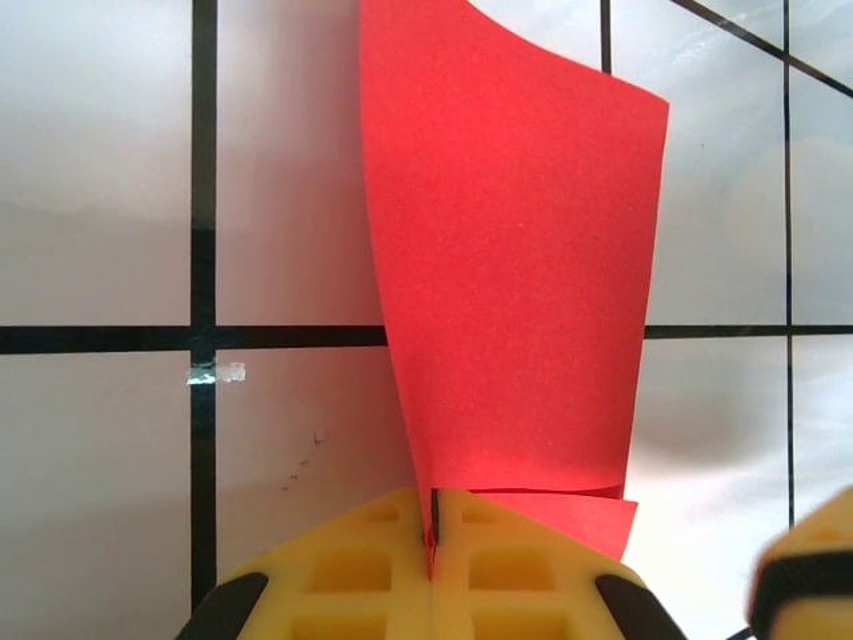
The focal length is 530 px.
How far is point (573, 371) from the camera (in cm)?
12.8
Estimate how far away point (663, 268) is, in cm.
15.1
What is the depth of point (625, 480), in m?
0.14
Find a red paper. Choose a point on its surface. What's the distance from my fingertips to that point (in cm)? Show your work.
Where the fingertips would meet: at (431, 515), depth ≈ 9.4 cm
Red paper: at (513, 159), depth ≈ 11.8 cm
Ahead = object depth − fingertip depth = 11.8 − 9.4 = 2.4 cm
Right of the fingertips ≈ 1.9 cm
Down from the fingertips ≈ -7.1 cm
Straight-line distance = √(ahead² + right² + down²) = √(2.4² + 1.9² + (-7.1)²) = 7.7 cm
